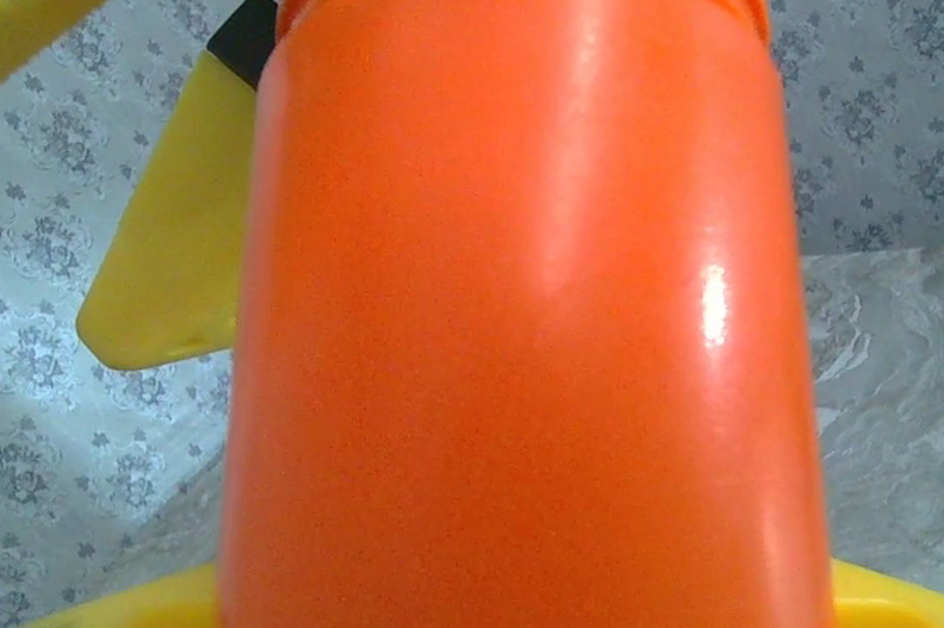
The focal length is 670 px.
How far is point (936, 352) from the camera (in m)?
0.448
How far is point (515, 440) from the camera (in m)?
0.045
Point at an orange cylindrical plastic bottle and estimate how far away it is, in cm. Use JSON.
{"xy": [525, 487], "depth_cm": 4.4}
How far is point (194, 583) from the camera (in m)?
0.071
